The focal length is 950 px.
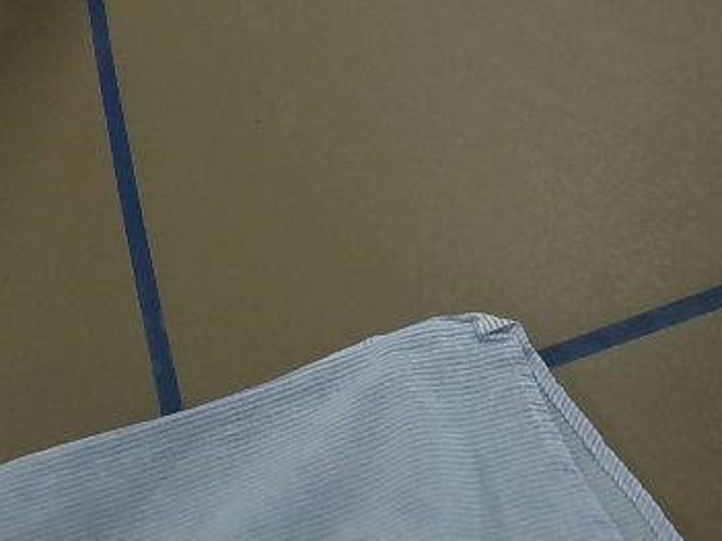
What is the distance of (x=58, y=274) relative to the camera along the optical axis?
1.555ft

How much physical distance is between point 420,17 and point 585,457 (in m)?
0.27

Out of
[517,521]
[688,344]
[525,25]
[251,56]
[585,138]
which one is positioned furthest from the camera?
[251,56]

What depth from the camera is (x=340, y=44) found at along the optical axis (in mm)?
520

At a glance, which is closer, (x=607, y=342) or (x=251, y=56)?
(x=607, y=342)

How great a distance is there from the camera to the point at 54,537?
389 millimetres

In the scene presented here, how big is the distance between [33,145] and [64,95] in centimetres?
3.6

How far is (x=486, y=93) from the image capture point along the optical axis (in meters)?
0.48

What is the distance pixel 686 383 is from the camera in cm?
36.9

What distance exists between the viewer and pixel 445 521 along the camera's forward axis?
0.35m

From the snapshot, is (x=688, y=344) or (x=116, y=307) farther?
(x=116, y=307)

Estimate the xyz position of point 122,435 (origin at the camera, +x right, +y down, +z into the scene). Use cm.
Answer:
(-10.3, 7.1, 41.0)

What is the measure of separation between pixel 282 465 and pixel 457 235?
132 mm

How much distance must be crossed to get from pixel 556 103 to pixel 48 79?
0.29 meters

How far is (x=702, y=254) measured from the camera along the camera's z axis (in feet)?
1.31

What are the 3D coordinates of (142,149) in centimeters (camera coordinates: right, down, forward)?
(-11.4, -6.3, 50.8)

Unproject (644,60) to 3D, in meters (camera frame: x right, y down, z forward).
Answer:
(0.138, -0.102, 0.466)

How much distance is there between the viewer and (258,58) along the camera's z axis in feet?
1.73

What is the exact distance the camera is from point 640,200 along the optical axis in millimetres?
422

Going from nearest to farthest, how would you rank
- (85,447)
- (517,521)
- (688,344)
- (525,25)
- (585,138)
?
1. (517,521)
2. (688,344)
3. (85,447)
4. (585,138)
5. (525,25)

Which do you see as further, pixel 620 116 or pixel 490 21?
pixel 490 21

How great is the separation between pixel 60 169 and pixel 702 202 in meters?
0.32

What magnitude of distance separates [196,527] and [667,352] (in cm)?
20.2
